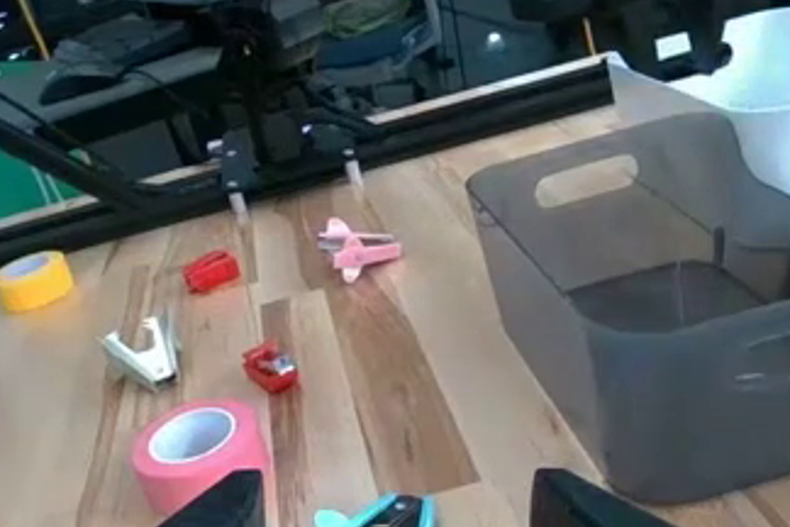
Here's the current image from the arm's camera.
Q: I want a half-size crop that includes the pink tape roll. Which half do I discard, right or left?
[A] left [B] right
A: [B]
Q: To hold on to the pink tape roll for as long as possible while panning, which way should the camera go, left or right?
[A] right [B] left
A: [B]
